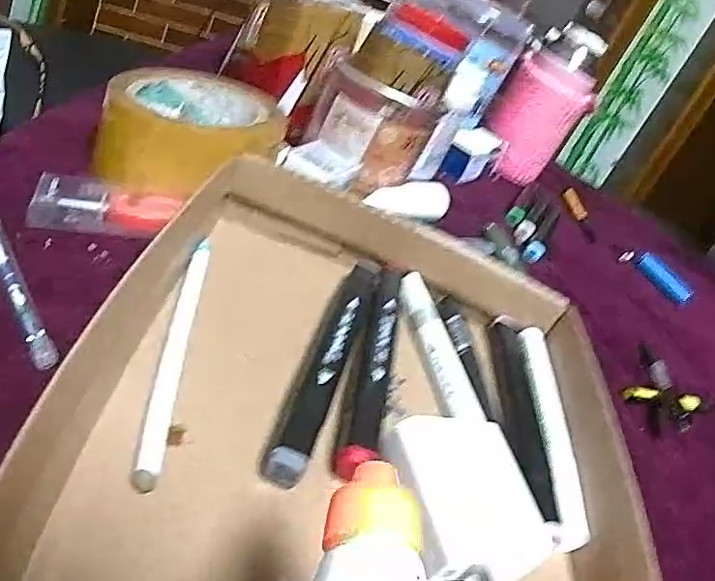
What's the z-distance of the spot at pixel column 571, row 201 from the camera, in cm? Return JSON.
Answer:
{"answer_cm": 66.2}
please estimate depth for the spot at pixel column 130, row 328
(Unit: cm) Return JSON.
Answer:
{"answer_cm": 20.4}
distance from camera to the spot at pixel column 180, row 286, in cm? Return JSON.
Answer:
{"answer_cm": 25.7}
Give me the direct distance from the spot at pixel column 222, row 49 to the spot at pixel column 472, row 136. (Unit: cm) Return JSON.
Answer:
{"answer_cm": 28.4}
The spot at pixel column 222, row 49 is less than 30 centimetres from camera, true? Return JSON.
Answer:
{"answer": false}
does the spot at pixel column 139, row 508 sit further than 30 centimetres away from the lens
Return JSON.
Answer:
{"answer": false}
